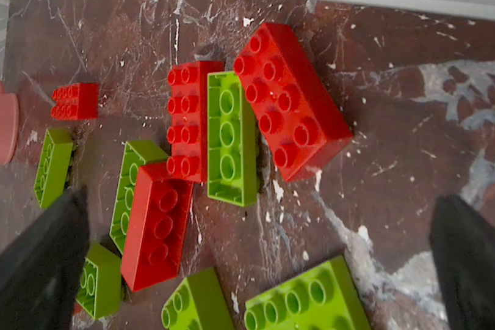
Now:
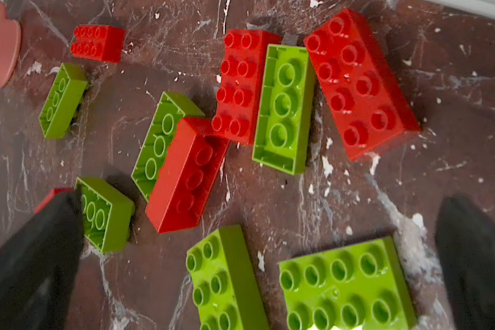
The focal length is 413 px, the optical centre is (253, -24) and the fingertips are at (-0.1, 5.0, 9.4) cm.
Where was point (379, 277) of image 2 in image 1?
[330, 303]
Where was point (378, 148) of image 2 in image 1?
[314, 163]
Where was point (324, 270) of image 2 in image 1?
[282, 305]
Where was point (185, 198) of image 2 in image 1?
[157, 248]
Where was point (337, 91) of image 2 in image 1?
[265, 111]
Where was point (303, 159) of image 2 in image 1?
[254, 187]
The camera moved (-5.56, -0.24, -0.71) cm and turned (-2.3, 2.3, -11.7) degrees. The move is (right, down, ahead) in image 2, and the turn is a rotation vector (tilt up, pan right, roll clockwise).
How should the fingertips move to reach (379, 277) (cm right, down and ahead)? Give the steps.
In image 1: (330, 303)
Lens distortion: small
With the camera's turn undone = (330, 303) rotated by (2.3, -2.3, 11.7) degrees = (247, 283)
Shift in x = 247 - 379 = -132 px
Pixels from centre = 247 - 253 = -6 px
Depth = (focal length * move right - pixels from centre * move ahead) / shift = (413 * (-5.56) - (-6) * (-0.71)) / (-132) = (-2296.28 - 4.26) / (-132) = -2300.54 / (-132) = 17.4 cm
Right of the camera: about 5.4 cm
Down from the camera: about 11.9 cm
From the fingertips = (right, down, depth) - fingertips = (5.4, 11.9, 17.4) - (-0.1, 5.0, 9.4) = (5.5, 6.9, 8.0) cm
Between the fingers? no
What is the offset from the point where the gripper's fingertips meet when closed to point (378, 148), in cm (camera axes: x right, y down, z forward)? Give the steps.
In image 1: (314, 163)
Lens distortion: small
With the camera's turn undone = (314, 163) rotated by (2.3, -2.3, 11.7) degrees = (260, 149)
Shift in x = 260 - 378 = -118 px
Pixels from centre = 260 - 253 = 7 px
Depth = (focal length * move right - pixels from centre * move ahead) / shift = (413 * (-5.56) - 7 * (-0.71)) / (-118) = (-2296.28 - (-4.97)) / (-118) = -2291.31 / (-118) = 19.4 cm
Right of the camera: about 5.9 cm
Down from the camera: about 7.6 cm
From the fingertips = (right, down, depth) - fingertips = (5.9, 7.6, 19.4) - (-0.1, 5.0, 9.4) = (6.0, 2.6, 10.0) cm
Between the fingers? no
